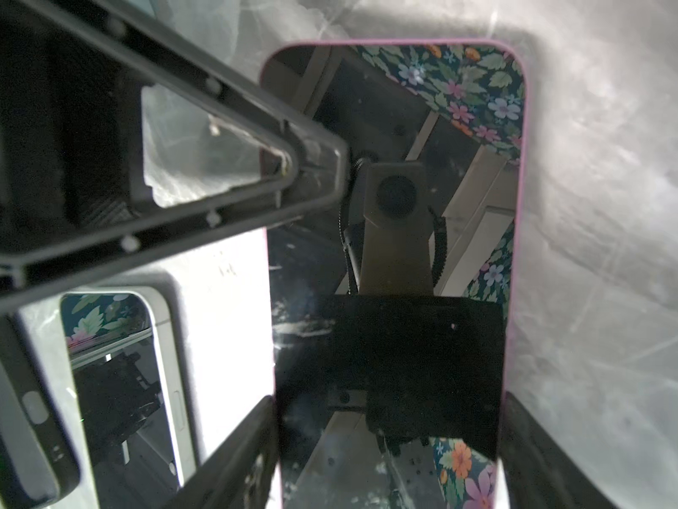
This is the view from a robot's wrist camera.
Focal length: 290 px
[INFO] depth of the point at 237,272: 13.0 centimetres
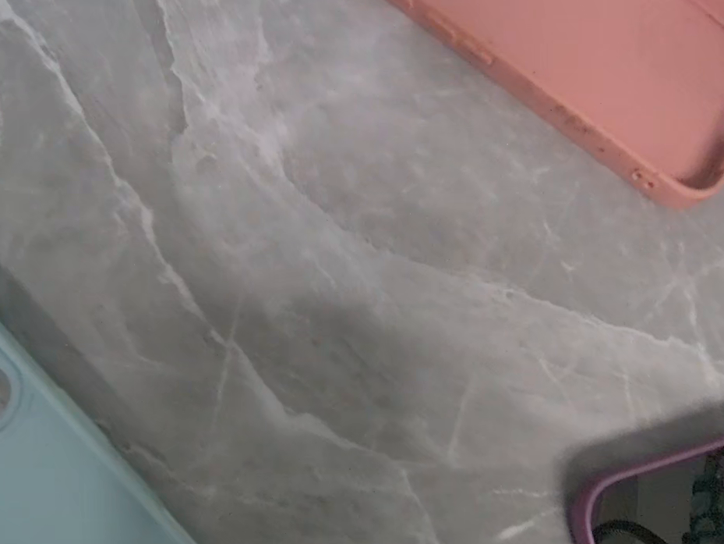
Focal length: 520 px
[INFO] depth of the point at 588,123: 17.8 centimetres
